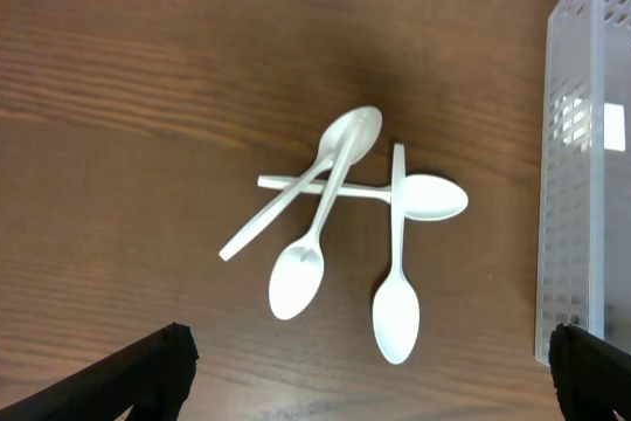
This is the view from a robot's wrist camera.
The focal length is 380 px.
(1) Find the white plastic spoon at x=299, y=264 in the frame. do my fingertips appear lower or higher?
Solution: lower
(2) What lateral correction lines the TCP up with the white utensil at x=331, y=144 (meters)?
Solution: left 0.029
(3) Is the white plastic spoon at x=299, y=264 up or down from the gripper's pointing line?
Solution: down
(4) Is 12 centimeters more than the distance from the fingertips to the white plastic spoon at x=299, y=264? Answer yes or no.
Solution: no
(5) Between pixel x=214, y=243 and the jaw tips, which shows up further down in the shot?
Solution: the jaw tips
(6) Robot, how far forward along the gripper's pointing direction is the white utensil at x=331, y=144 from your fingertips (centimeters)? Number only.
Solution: 23.1
